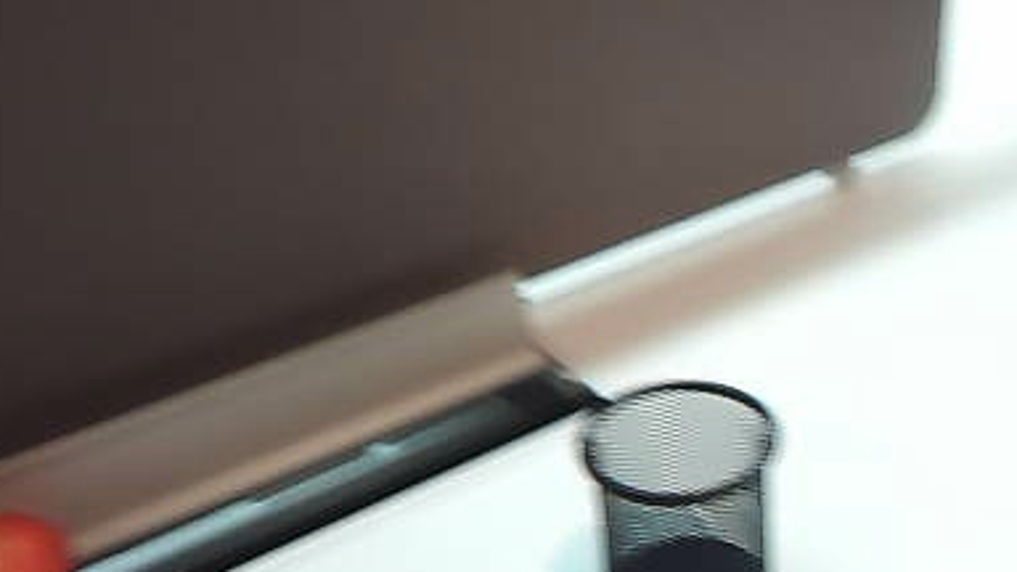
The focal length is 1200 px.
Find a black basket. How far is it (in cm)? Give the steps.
Pixel: (679, 515)
Edge pixels: (602, 524), (766, 524)
Span in pixels = 766 − 602 = 164 px
Actual span ≈ 7.3 cm
Distance from the camera = focal length × actual span ÷ span in pixels = 1200 × 7.3 ÷ 164 = 53.4 cm
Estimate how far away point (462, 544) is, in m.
0.631
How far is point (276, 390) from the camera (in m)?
0.710
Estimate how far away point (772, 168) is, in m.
0.915
